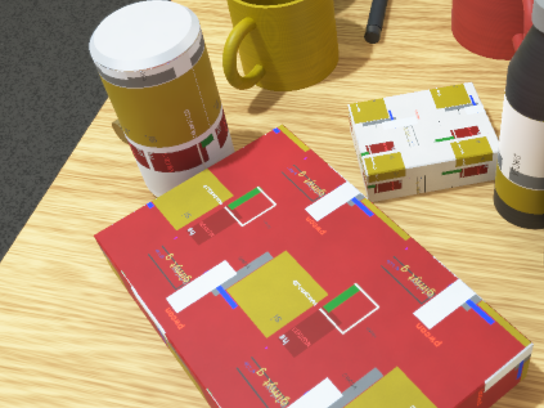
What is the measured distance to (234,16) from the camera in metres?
0.537

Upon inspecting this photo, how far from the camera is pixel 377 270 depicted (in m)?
0.400

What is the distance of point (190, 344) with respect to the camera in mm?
389

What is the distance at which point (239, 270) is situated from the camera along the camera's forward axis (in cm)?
41.5

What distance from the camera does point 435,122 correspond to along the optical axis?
480 mm

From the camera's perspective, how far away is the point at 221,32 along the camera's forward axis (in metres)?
0.629

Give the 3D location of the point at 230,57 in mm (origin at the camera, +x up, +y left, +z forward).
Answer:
(102, 28, 514)

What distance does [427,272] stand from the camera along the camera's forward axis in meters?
0.394

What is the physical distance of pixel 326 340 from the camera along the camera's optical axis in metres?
0.377

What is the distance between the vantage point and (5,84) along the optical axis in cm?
165.5

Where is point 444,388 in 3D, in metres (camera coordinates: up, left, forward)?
(-0.089, -0.084, 0.349)

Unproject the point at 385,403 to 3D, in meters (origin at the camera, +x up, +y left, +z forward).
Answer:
(-0.096, -0.055, 0.349)
